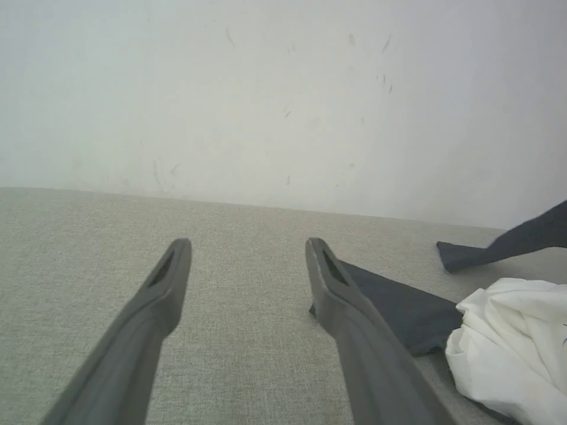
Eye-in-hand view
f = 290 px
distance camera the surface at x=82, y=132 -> I'd say 505 mm.
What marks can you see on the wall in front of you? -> Small scattered scuffs or scratches
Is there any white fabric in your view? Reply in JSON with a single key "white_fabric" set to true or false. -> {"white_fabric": true}
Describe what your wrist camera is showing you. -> My two gripper fingers reach over a greyish, fabric-like surface, with a pale wall behind it. On the right there is a bunched-up white cloth, along with dark grey pieces of what looks like fabric lying near it and extending out of the frame.
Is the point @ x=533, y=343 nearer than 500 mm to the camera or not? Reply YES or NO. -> YES
